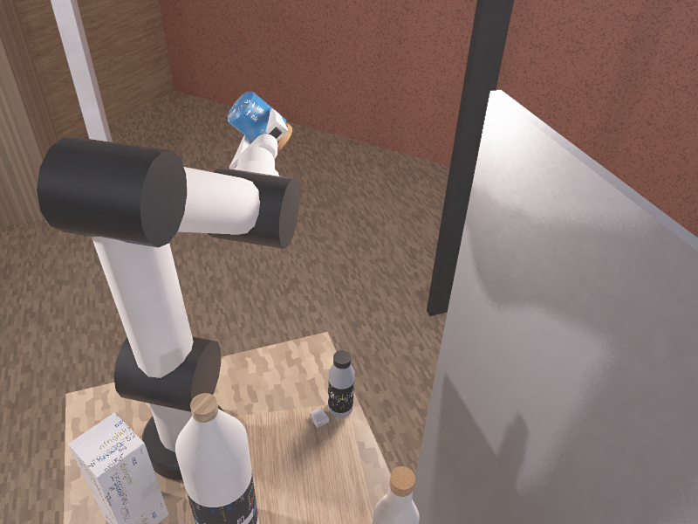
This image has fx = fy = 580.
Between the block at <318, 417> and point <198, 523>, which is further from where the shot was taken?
The block at <318, 417>
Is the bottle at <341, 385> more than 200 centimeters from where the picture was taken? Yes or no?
No
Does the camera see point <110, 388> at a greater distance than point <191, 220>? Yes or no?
Yes
